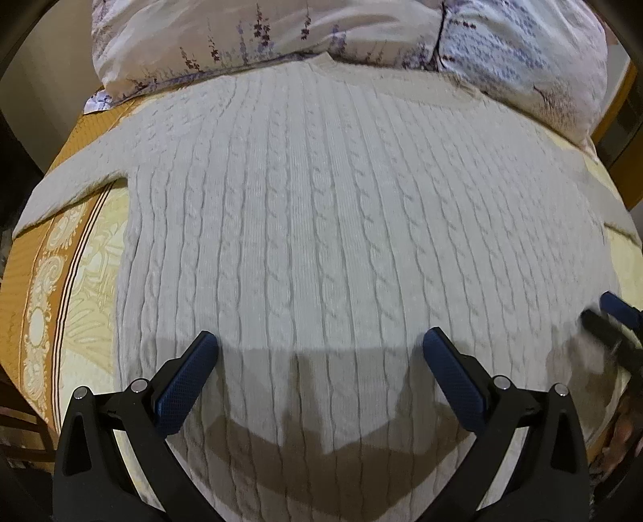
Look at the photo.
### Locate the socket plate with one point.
I'd need a view that shows the socket plate, and this one doesn't.

